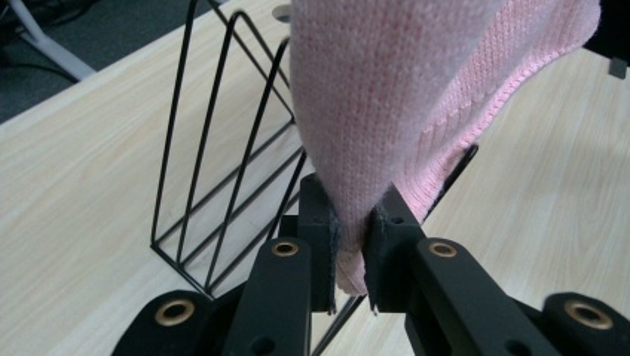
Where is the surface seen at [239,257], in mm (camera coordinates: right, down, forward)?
(-64, 67, 273)

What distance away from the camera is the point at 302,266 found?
0.07 metres

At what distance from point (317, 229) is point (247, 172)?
24.8cm

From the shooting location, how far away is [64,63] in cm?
136.0

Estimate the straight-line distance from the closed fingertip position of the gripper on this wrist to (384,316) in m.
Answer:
0.19

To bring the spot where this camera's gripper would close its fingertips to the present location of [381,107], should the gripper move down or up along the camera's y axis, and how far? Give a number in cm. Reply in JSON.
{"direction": "up", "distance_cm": 2.2}

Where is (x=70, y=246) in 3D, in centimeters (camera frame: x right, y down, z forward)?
(-20.4, 5.7, 26.7)

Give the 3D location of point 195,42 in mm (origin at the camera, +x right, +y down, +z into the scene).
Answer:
(-157, -179, 421)

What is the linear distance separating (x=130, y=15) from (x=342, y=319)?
1.86 metres

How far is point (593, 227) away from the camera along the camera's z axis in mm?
324

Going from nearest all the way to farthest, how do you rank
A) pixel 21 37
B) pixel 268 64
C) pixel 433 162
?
pixel 433 162 < pixel 268 64 < pixel 21 37

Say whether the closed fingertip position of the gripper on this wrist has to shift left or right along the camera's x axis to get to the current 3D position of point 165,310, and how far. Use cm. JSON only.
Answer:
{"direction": "left", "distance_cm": 3.6}

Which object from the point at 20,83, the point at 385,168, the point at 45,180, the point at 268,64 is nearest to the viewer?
the point at 385,168

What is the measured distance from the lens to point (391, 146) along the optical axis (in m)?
0.07

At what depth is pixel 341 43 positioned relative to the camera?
62 mm

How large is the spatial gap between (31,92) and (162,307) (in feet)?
5.50

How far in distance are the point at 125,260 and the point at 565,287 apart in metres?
0.38

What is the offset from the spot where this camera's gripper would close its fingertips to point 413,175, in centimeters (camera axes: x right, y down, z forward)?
(3.2, -0.9, 2.1)

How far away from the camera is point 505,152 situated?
0.37 meters

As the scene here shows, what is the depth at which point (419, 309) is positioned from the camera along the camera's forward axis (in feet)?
0.24

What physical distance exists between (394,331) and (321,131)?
0.23 m

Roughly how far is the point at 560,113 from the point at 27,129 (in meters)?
0.62

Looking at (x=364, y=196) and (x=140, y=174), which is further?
(x=140, y=174)

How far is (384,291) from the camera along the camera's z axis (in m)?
0.08

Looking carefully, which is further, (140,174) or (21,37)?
(21,37)

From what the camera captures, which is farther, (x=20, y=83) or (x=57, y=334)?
(x=20, y=83)

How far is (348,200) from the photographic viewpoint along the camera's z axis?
0.285 ft
